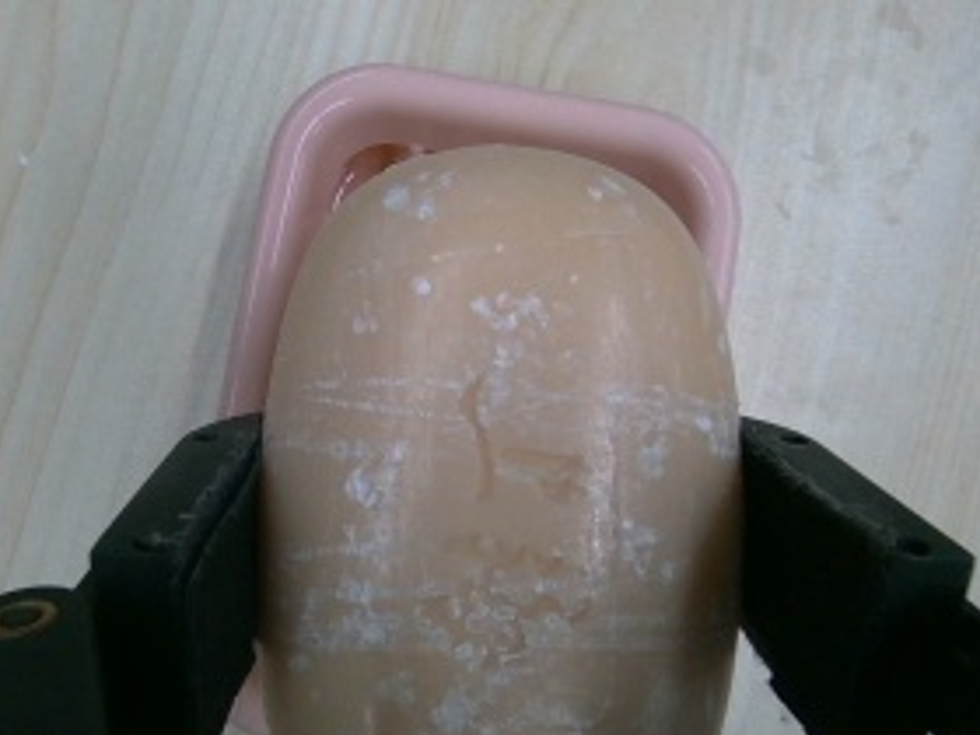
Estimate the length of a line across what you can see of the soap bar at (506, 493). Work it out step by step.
Real size ~ 5.2 cm
Endpoints: (264, 493), (740, 493)
Apparent size = 740 - 264 = 476 px
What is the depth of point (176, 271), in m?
0.166
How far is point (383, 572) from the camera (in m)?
0.075
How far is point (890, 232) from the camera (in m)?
0.165
